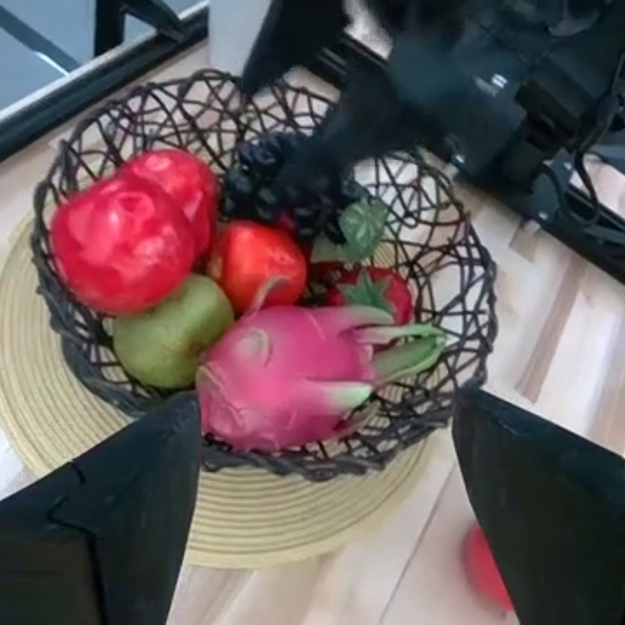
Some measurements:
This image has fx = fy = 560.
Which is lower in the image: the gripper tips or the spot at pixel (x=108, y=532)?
the spot at pixel (x=108, y=532)
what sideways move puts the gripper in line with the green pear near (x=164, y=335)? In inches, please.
3.2 in left
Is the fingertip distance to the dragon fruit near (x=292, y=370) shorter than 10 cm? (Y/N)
N
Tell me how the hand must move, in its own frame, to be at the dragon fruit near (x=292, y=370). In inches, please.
0.1 in left, then 3.2 in down, then 7.6 in forward
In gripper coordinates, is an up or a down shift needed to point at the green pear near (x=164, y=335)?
down
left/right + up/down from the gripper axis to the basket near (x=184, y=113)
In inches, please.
3.2 in left, then 2.2 in up
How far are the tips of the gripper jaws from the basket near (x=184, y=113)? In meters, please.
0.372 m
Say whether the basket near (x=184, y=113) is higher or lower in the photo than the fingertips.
higher
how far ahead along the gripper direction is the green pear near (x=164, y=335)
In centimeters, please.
22.7 cm
